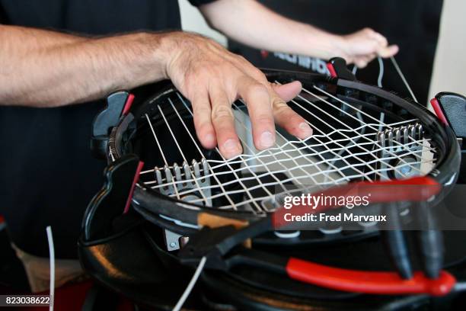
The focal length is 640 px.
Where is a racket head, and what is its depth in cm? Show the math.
Position in the image: (318, 119)
Opposite edges: (108, 152), (449, 128)
Span in the image = sqrt((449 - 108)^2 + (152 - 128)^2) = 342 px
True span ≈ 29.0 cm
Depth = focal length * true span / span in the image = 640 * 29.0 / 342 = 54.3 cm
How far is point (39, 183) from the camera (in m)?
0.697
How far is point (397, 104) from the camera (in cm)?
51.9
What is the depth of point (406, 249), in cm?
35.9
